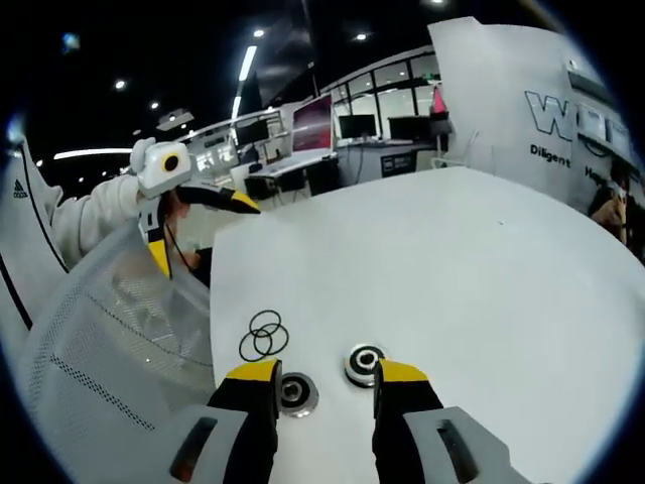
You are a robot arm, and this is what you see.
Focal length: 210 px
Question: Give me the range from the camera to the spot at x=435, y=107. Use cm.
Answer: 168.8 centimetres.

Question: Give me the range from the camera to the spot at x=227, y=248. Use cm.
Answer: 46.0 centimetres.

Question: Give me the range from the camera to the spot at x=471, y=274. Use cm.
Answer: 25.7 centimetres.

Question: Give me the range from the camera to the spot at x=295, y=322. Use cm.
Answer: 24.7 centimetres.

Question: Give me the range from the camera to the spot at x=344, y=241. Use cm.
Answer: 39.3 centimetres.

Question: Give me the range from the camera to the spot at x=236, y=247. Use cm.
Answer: 45.4 centimetres.

